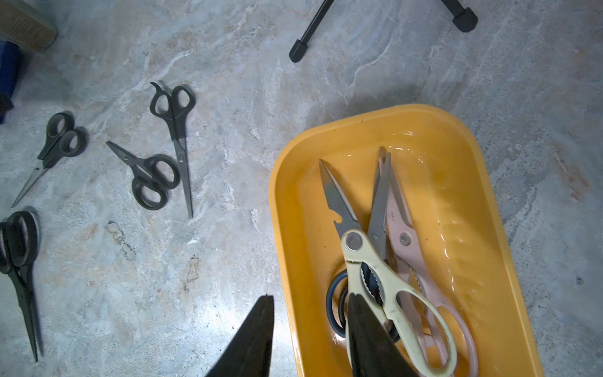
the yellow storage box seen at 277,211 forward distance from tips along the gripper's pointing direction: 8 cm
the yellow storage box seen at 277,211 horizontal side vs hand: left
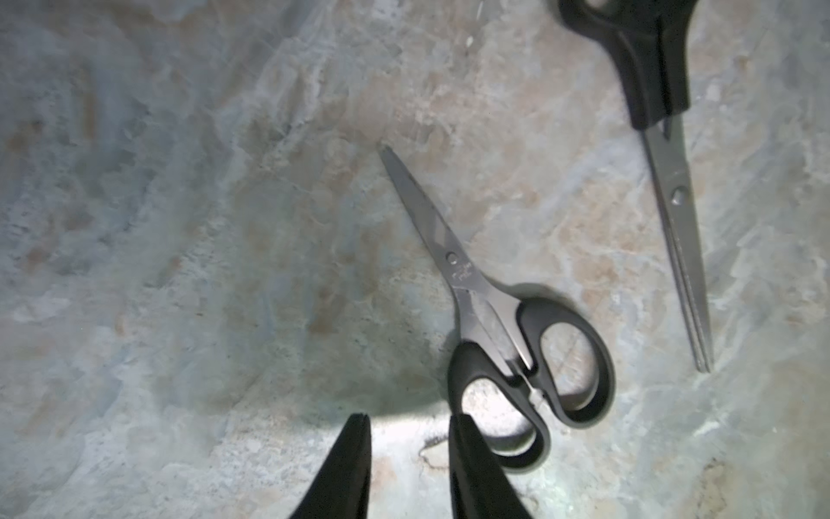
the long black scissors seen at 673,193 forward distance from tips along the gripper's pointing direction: 4 cm
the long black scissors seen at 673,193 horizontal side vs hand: right
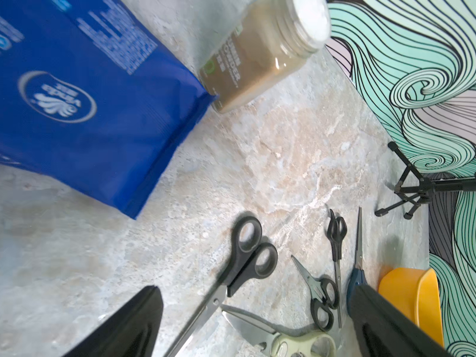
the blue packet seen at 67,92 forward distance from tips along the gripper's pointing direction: 5 cm
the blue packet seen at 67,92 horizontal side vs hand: left
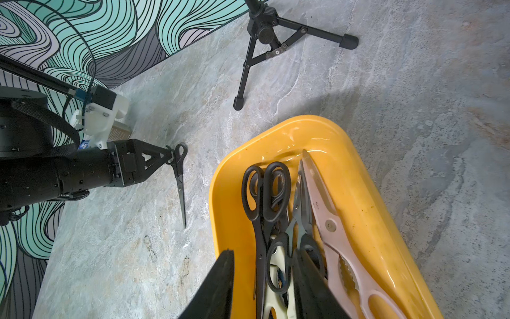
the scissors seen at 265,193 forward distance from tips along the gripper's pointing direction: 11 cm
